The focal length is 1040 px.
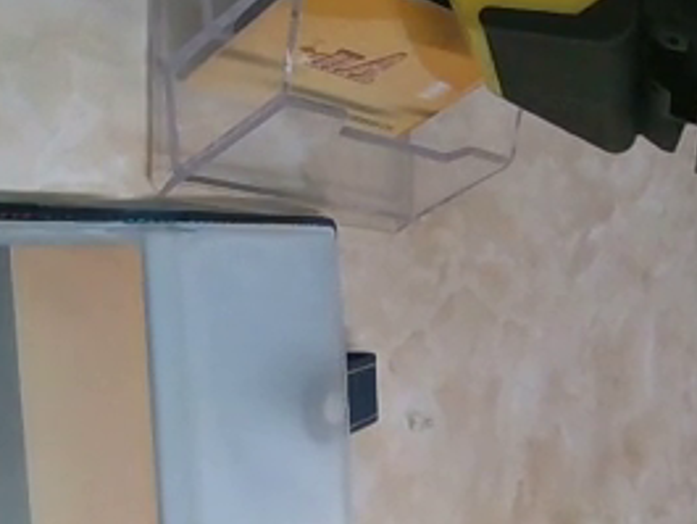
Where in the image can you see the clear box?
(322,132)

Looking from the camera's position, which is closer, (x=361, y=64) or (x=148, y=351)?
(x=148, y=351)

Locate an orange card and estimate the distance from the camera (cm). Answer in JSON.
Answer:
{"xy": [374, 64], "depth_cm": 29.3}

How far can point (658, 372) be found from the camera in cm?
50.7

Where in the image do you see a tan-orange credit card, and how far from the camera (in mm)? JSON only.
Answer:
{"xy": [88, 425], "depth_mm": 238}

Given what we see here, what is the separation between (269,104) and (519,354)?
172 millimetres

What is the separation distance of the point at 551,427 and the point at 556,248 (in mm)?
74

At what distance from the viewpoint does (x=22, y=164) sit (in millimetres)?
246

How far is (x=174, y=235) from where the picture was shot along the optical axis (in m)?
0.264

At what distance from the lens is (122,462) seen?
0.245 m

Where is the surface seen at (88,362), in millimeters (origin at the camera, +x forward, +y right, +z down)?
(240, -60, 23)

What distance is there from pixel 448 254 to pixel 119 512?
0.562 ft

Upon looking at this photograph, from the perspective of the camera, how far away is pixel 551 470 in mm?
423

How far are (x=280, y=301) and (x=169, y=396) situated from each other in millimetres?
45

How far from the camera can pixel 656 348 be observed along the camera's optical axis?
50.5cm

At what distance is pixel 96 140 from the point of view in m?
0.262

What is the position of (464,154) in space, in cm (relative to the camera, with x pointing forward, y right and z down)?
(38.4, 4.2, -3.9)

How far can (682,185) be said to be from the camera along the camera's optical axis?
0.536 meters

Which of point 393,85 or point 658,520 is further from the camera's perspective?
point 658,520
